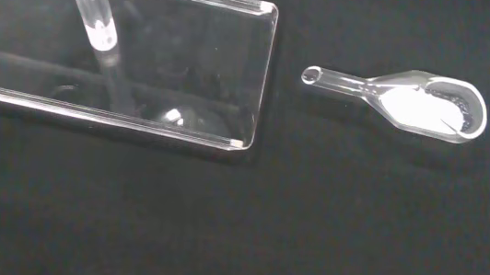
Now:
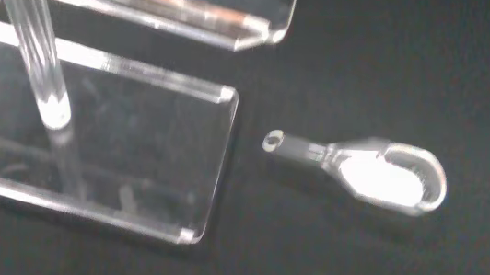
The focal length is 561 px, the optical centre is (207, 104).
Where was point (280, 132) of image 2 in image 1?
[317, 68]
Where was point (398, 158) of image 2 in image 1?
[439, 90]
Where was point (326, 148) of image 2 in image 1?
[366, 81]
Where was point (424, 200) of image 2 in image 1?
[464, 129]
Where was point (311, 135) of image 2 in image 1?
[350, 68]
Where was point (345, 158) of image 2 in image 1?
[386, 90]
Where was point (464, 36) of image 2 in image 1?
out of view
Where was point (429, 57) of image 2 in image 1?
out of view
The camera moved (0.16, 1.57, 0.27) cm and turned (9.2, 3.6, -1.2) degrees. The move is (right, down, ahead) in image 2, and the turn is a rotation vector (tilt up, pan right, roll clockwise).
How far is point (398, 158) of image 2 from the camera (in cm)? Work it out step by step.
In image 1: (439, 90)
Lens distortion: small
Corrected for the turn = (439, 90) rotated by (-9.2, -3.6, 1.2) degrees = (400, 184)
Parallax in y = 184 - 158 = 26 px
Pixels from centre = 184 - 104 = 80 px
Depth = (focal length * move down - pixels from centre * move ahead) / parallax = (561 * 1.57 - 80 * 0.27) / 26 = (880.77 - 21.6) / 26 = 859.17 / 26 = 33.0 cm
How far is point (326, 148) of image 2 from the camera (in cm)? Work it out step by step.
In image 1: (366, 81)
Lens distortion: small
Corrected for the turn = (366, 81) rotated by (-9.2, -3.6, 1.2) degrees = (329, 174)
Parallax in y = 174 - 148 = 26 px
Pixels from centre = 174 - 104 = 70 px
Depth = (focal length * move down - pixels from centre * move ahead) / parallax = (561 * 1.57 - 70 * 0.27) / 26 = (880.77 - 18.9) / 26 = 861.87 / 26 = 33.1 cm
